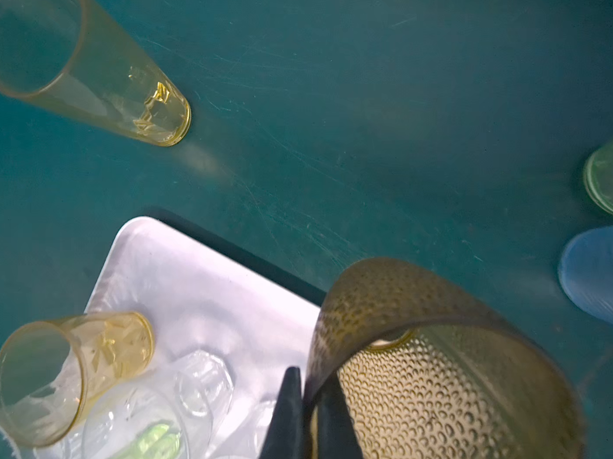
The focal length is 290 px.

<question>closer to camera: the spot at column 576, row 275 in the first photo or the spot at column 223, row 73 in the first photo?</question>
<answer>the spot at column 576, row 275 in the first photo</answer>
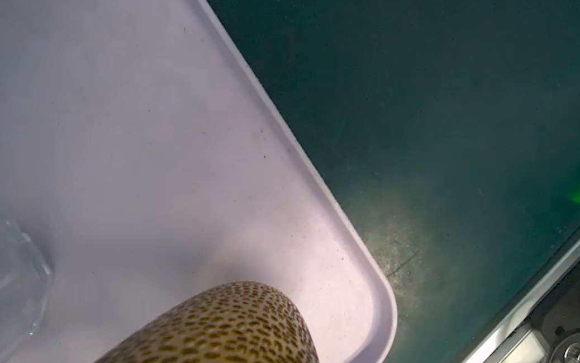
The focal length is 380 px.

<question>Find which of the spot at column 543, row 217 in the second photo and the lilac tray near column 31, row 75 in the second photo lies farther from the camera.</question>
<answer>the spot at column 543, row 217 in the second photo</answer>
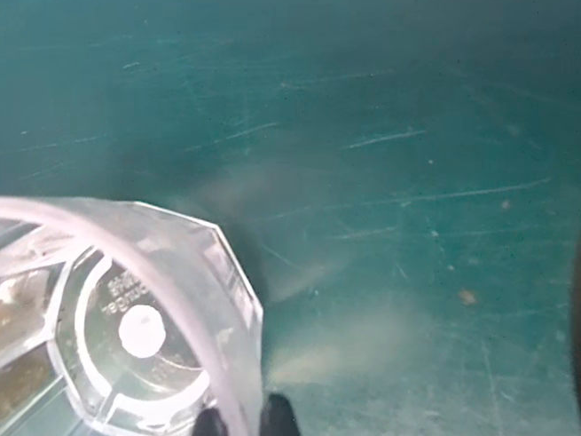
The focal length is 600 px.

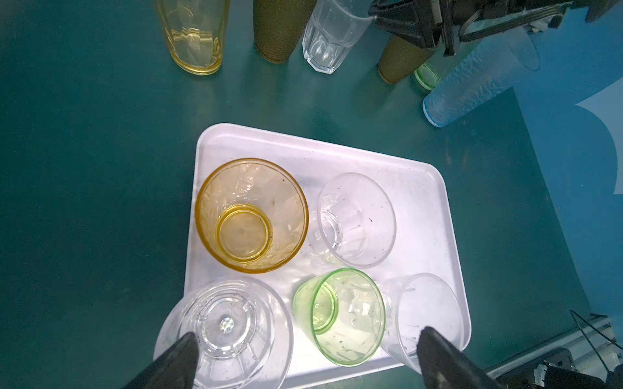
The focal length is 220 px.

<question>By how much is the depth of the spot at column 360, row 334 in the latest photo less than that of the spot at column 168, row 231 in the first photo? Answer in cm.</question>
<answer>9.0 cm</answer>
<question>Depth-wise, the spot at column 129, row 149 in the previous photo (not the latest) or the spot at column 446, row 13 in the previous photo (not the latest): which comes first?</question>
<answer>the spot at column 446, row 13 in the previous photo (not the latest)</answer>
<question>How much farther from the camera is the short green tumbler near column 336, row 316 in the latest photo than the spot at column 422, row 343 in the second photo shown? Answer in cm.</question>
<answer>4.7 cm</answer>
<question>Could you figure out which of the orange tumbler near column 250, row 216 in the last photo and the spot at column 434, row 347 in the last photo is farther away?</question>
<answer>the orange tumbler near column 250, row 216 in the last photo</answer>
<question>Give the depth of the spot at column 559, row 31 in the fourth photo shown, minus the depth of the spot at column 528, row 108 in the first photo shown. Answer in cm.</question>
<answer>28.5 cm</answer>
